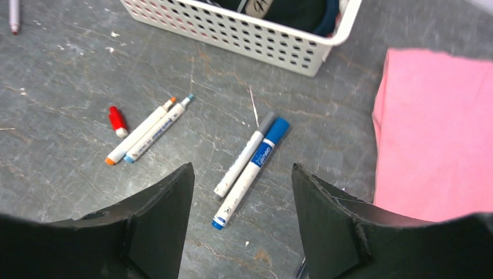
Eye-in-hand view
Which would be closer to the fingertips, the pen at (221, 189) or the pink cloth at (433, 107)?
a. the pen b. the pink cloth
a
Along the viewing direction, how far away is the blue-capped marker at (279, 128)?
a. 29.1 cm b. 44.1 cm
a
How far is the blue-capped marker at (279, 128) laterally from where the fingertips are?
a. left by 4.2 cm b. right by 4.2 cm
b
